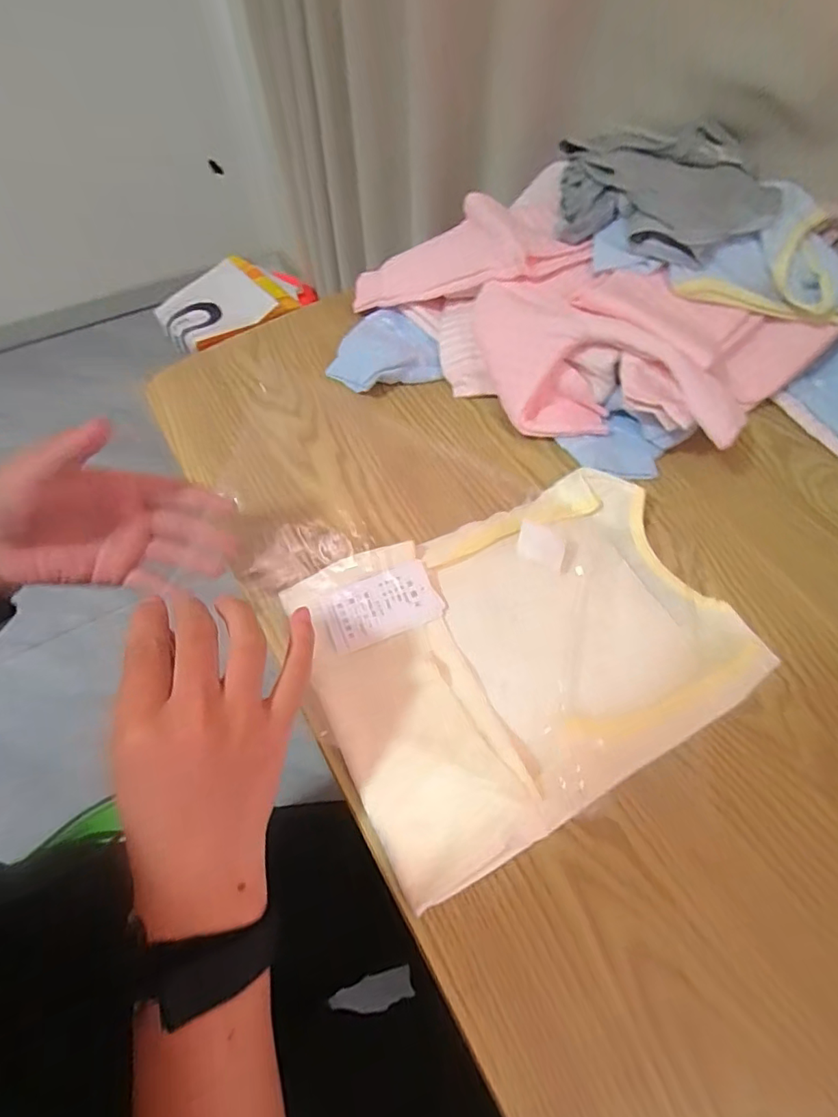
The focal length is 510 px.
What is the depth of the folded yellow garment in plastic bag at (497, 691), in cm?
35.9
